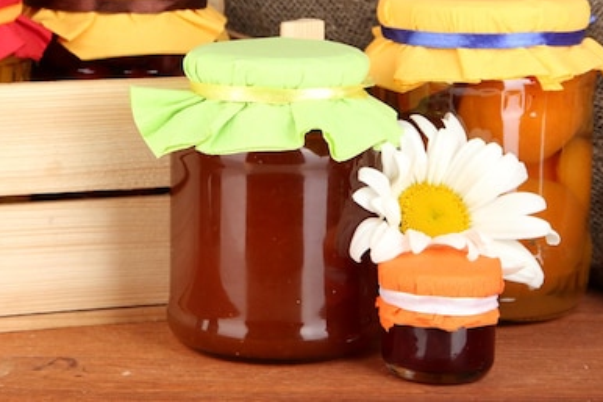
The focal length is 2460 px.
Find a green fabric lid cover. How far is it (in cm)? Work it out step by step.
Position in the image: (266, 100)
Edge pixels: (132, 104), (388, 107)
Size in pixels = √((388 − 132)² + (107 − 104)²) = 256 px
Real size ≈ 10.4 cm
Distance = focal length × real size ÷ size in pixels = 2460 × 10.4 ÷ 256 = 99.9 cm
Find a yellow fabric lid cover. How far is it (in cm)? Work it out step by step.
Position in the image: (481, 36)
Edge pixels: (375, 36), (597, 43)
Size in pixels = √((597 − 375)² + (43 − 36)²) = 222 px
Real size ≈ 9.5 cm
Distance = focal length × real size ÷ size in pixels = 2460 × 9.5 ÷ 222 = 105.3 cm
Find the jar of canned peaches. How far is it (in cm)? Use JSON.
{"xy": [506, 102], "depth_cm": 106.2}
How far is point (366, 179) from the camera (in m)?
1.010
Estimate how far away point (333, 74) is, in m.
0.998
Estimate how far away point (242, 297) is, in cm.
101.9
